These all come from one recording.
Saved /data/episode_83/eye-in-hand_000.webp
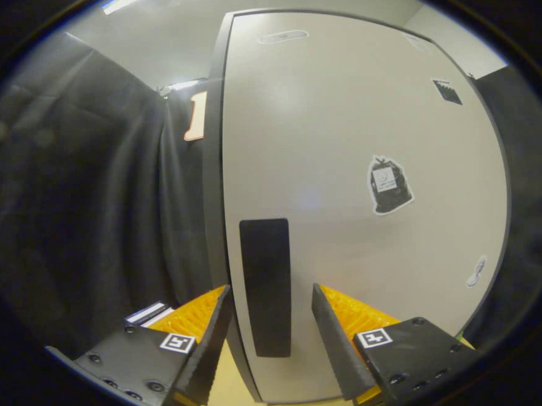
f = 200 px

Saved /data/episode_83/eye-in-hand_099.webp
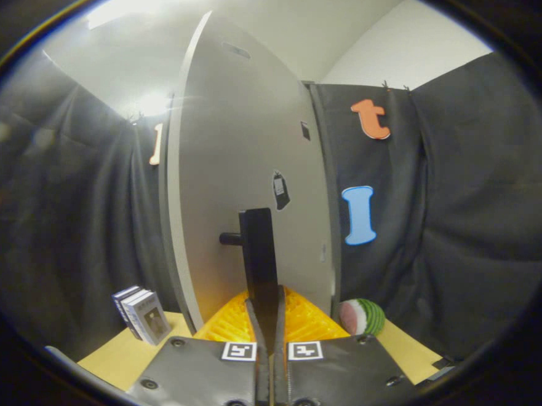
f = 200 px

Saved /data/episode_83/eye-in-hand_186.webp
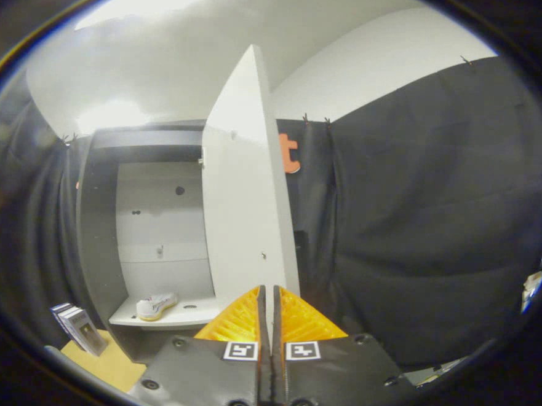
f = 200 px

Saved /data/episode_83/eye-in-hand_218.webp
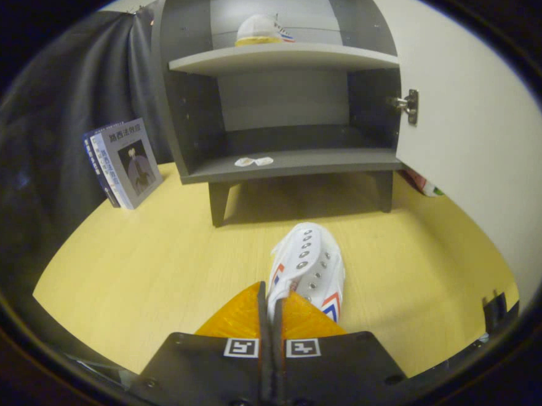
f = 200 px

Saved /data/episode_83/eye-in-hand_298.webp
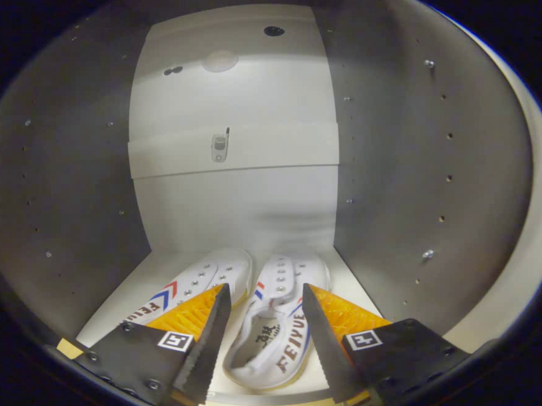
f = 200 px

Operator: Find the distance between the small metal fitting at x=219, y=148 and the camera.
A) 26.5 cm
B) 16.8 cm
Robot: A
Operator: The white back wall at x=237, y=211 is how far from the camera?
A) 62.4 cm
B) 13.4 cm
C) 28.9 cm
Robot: C
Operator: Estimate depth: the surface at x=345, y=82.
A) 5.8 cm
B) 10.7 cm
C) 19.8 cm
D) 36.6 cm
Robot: C
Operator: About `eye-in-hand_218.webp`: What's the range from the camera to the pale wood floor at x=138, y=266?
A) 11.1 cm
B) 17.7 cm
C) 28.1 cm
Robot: C
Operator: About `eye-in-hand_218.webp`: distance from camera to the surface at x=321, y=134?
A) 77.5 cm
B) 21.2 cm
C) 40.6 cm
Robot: C
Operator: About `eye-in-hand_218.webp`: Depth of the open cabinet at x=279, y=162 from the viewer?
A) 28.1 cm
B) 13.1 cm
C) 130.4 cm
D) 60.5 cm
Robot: A
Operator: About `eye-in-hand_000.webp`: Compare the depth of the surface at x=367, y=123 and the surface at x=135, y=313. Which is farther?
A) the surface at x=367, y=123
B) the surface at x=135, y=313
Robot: B
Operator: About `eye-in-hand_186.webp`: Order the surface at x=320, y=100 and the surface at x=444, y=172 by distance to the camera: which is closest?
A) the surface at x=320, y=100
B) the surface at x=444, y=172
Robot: B
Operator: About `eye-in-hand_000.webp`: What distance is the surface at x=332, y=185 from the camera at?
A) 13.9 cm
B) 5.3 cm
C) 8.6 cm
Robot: A
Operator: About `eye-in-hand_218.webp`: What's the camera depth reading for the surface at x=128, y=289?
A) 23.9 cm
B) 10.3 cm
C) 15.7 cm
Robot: A
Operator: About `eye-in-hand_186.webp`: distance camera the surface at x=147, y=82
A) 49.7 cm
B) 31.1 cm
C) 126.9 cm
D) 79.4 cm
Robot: C
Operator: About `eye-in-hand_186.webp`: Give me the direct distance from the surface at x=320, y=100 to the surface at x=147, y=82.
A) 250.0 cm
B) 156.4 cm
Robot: B
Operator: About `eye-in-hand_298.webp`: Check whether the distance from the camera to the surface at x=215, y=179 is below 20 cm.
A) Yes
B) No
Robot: B
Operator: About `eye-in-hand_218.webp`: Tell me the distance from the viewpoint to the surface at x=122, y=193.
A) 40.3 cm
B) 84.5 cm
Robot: A
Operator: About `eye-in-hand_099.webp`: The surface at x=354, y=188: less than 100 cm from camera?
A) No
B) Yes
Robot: B
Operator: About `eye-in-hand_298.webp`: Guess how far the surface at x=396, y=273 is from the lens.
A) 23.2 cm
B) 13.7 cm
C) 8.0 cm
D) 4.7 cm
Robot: B
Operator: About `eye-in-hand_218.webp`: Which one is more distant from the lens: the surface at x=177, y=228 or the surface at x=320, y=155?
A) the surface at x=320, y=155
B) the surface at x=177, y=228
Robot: B
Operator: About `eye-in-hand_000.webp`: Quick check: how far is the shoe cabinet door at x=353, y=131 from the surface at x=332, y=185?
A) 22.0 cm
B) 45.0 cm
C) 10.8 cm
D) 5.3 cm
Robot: D
